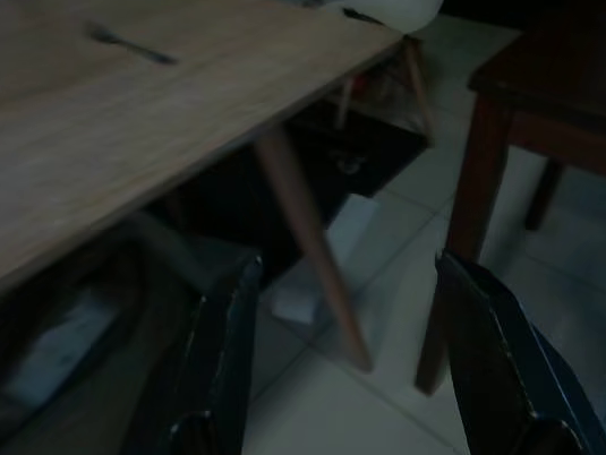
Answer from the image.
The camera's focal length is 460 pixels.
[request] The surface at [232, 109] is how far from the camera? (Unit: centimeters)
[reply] ~42.9 cm.
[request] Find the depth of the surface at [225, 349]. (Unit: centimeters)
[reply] ~7.7 cm.
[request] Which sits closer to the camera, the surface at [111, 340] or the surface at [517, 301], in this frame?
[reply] The surface at [517, 301].
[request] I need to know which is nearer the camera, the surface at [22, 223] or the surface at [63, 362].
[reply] The surface at [22, 223].
